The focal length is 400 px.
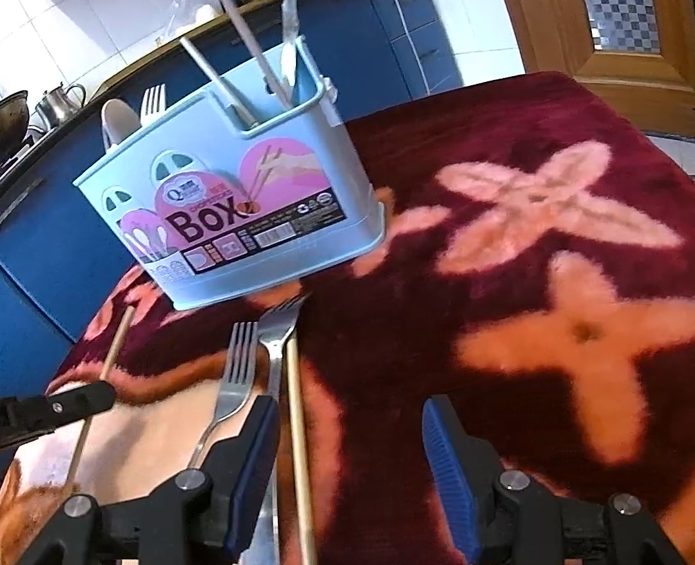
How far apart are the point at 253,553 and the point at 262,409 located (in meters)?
0.077

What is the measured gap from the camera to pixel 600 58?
1.008 m

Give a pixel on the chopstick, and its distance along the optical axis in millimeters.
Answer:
(115, 342), 298 millimeters

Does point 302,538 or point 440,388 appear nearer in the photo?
point 302,538

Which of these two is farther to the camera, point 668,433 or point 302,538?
point 302,538

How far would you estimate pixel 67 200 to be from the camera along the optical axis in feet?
1.956

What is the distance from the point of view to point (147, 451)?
0.193 metres

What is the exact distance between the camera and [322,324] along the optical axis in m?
0.215

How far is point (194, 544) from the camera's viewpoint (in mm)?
59

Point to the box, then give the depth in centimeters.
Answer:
(245,206), 23.8 centimeters

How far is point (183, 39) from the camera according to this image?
224 millimetres

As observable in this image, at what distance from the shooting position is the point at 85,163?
607 millimetres

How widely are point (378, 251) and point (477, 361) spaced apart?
11.6cm

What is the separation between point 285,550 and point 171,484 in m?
0.082

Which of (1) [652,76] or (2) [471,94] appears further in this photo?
(1) [652,76]

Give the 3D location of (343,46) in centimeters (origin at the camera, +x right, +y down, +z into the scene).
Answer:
(-1.3, -68.4, 99.7)

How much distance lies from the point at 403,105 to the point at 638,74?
46.41 inches

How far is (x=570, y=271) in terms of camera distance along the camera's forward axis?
169mm

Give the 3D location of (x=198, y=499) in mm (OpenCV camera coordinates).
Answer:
(-31, 44, 68)
